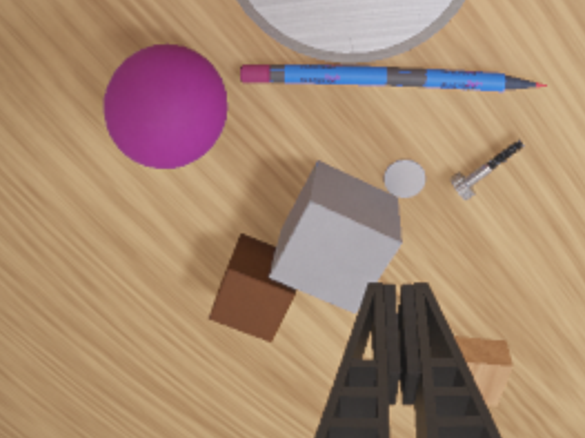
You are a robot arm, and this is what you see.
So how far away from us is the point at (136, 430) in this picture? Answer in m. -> 0.422
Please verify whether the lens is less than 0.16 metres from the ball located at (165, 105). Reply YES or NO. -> NO.
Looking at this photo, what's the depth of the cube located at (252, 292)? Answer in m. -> 0.300
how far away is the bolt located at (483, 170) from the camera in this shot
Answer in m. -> 0.282
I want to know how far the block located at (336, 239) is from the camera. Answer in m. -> 0.268
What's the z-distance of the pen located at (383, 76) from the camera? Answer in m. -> 0.267
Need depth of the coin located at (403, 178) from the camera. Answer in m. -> 0.298
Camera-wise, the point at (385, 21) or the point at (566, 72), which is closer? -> point at (385, 21)
